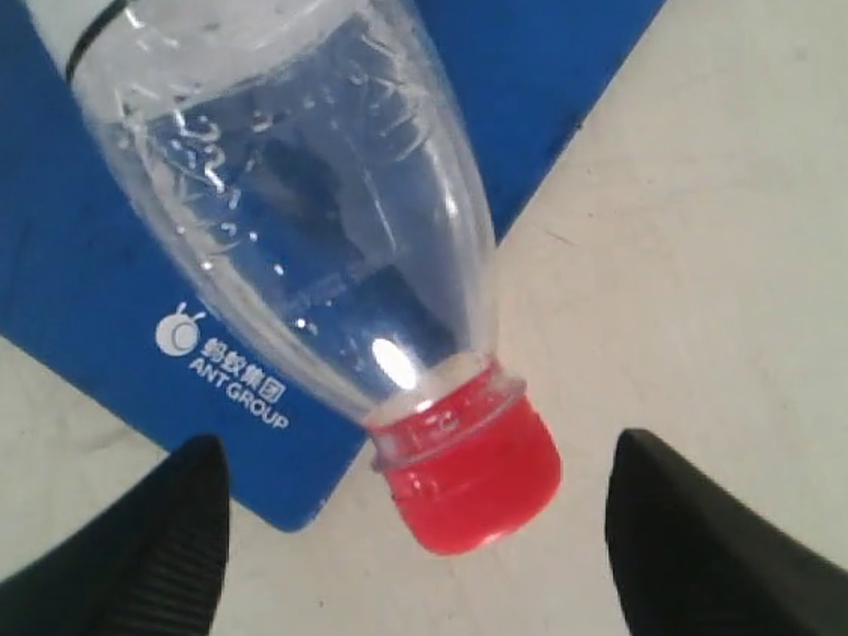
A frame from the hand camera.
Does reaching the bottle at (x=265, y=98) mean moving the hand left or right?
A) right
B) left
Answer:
B
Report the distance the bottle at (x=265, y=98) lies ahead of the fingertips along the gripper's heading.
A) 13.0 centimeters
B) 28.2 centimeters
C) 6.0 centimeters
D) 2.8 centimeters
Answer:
D
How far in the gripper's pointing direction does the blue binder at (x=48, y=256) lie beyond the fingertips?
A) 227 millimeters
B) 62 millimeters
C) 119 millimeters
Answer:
B
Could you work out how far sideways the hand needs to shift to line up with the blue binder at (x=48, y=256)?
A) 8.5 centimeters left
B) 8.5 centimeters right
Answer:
A
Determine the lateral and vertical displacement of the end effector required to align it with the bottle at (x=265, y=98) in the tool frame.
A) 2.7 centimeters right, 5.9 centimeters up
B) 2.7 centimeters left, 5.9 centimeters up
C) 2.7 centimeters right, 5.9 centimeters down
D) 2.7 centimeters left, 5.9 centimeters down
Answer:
B
